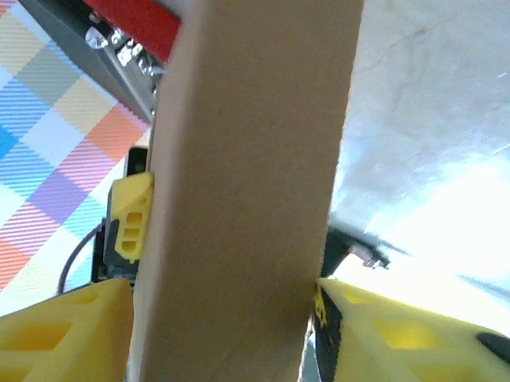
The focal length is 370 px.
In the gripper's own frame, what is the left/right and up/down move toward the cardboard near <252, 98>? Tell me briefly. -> You'd move 0.7 centimeters to the right and 4.9 centimeters up.
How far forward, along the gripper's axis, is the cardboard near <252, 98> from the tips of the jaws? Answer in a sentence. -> The forward offset of the cardboard near <252, 98> from the gripper's fingertips along the gripper's axis is 1.1 centimeters.
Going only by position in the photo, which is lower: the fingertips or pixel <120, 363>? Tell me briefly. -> In the photo, pixel <120, 363> appears lower than the fingertips.
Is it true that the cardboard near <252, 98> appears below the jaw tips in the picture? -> No.
